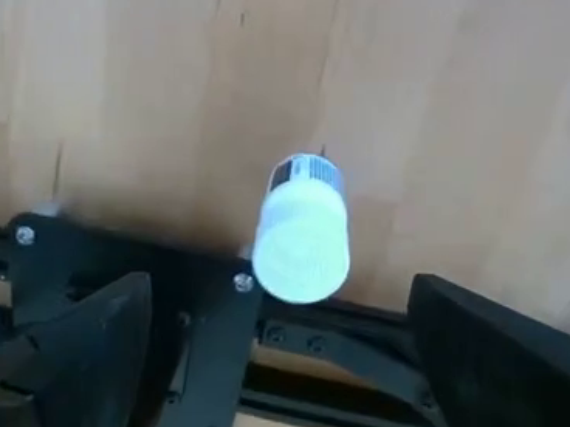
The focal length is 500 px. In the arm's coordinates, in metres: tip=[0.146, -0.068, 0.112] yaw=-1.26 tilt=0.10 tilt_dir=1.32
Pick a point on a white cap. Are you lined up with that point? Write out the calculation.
White cap: pixel (302, 240)
Where the gripper would land: (280, 211)
Offset right in the image ≈ 0.008 m
Offset up in the image ≈ -0.009 m
Image right, in the arm's axes = (cos(yaw), sin(yaw)) = (cos(-1.26), sin(-1.26)) = (0.306, -0.952)
Image up, in the arm's axes = (-sin(yaw), cos(yaw)) = (0.952, 0.306)
Move = offset right × image right + offset up × image up = 0.008 × (0.306, -0.952) + (-0.009) × (0.952, 0.306) = (-0.006, -0.010) m
Target = tip + move = (0.146, -0.068) + (-0.006, -0.010) = (0.140, -0.078) m
Length of the move = √((-0.006)² + (-0.010)²) = 0.012 m
Lined up (within 0.02 m)? 0.012 < 0.02, so yes
